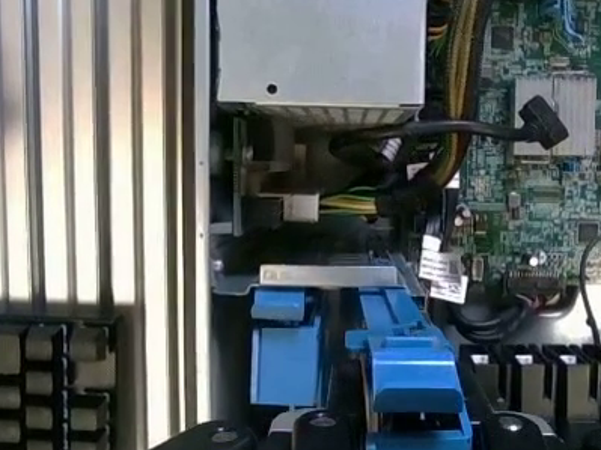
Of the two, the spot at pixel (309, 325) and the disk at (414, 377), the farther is the spot at pixel (309, 325).
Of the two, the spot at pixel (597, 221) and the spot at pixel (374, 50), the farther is the spot at pixel (597, 221).
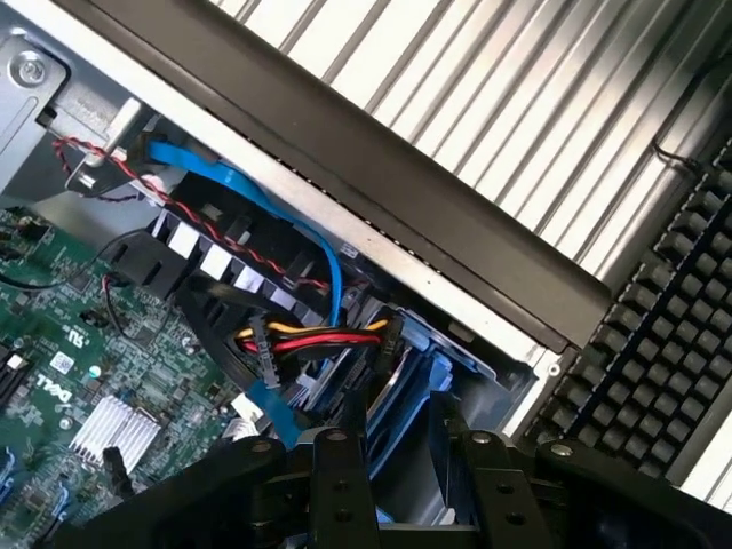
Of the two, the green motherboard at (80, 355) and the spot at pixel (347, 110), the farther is the green motherboard at (80, 355).
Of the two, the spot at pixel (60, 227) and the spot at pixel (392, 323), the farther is the spot at pixel (60, 227).
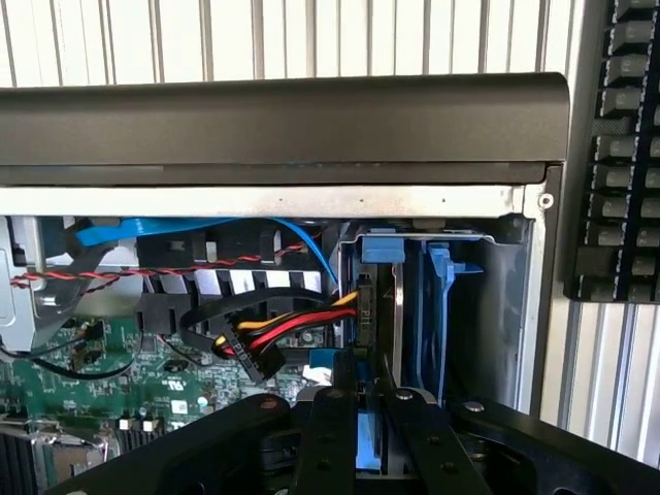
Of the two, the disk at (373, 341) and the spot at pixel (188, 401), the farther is the spot at pixel (188, 401).
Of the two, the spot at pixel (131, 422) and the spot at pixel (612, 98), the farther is the spot at pixel (131, 422).
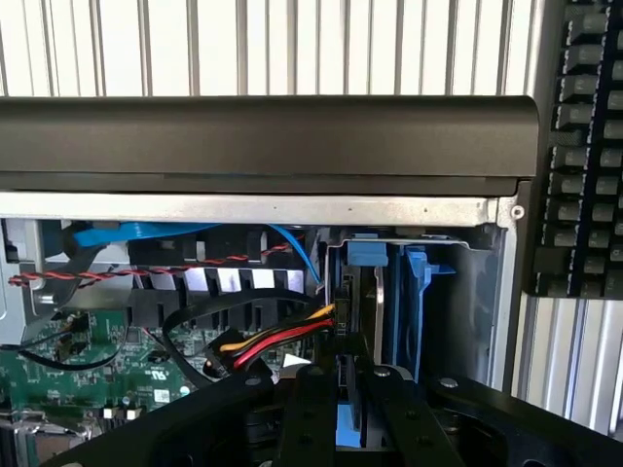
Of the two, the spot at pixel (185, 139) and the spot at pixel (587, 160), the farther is the spot at pixel (587, 160).
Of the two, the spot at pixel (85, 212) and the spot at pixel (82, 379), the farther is the spot at pixel (82, 379).
